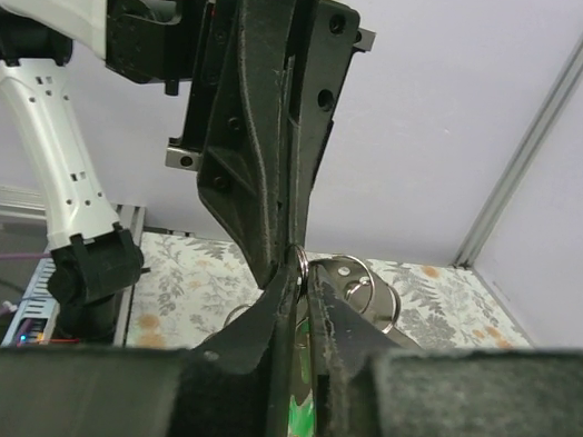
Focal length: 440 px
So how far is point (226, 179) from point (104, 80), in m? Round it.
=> 0.58 metres
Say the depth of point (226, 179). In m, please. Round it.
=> 0.20 metres
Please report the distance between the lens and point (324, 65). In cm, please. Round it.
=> 18 centimetres
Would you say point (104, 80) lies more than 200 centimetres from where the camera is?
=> No
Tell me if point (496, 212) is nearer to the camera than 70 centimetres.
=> No
